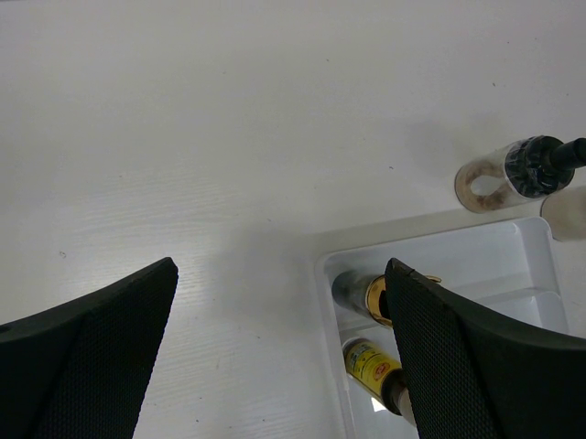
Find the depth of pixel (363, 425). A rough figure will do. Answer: 38 centimetres
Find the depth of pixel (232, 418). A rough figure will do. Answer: 37 centimetres
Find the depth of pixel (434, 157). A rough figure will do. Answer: 44 centimetres
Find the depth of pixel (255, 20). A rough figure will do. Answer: 42 centimetres
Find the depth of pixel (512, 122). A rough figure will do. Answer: 46 centimetres
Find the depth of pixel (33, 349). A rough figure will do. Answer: 7 centimetres
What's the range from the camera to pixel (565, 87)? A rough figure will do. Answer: 48 centimetres
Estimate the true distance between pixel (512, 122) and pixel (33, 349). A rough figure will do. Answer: 54 centimetres
